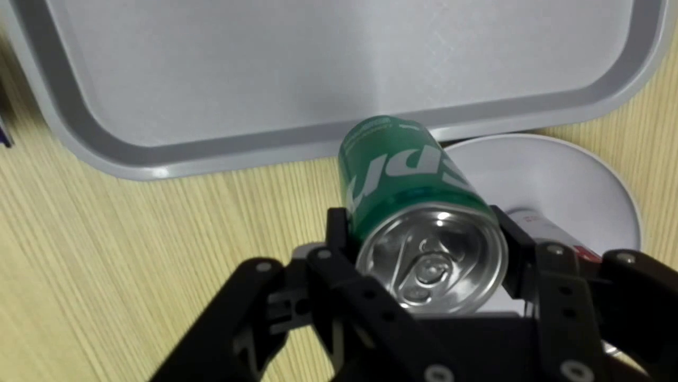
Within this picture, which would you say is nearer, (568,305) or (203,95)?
(568,305)

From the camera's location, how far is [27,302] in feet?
1.049

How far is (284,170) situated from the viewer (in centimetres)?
29.1

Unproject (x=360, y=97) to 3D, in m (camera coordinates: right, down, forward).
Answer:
(0.013, -0.062, 0.273)

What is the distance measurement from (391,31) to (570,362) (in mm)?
230

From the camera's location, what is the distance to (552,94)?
280mm

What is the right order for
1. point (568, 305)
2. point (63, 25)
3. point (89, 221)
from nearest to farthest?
point (568, 305)
point (63, 25)
point (89, 221)

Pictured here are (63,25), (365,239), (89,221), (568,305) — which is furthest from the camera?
(89,221)

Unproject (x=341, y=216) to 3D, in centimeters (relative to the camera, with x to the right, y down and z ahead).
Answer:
(0.0, 1.2, 15.4)

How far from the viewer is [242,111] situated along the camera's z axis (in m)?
0.270

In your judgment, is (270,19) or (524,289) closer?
(524,289)

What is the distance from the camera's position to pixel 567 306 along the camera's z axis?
87 millimetres

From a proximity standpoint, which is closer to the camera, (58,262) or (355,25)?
(355,25)

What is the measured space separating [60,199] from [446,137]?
28.7 cm

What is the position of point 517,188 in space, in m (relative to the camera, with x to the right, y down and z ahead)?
(0.139, 0.002, 0.308)

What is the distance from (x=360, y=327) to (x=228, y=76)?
0.220m

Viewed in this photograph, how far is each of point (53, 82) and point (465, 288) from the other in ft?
0.884

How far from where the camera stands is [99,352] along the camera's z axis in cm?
34.5

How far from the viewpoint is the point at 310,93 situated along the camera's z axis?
269 millimetres

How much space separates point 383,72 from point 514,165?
0.126 m

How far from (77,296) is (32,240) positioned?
0.192 feet

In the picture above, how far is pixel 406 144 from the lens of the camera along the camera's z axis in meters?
0.170

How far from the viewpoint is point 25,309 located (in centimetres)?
32.2
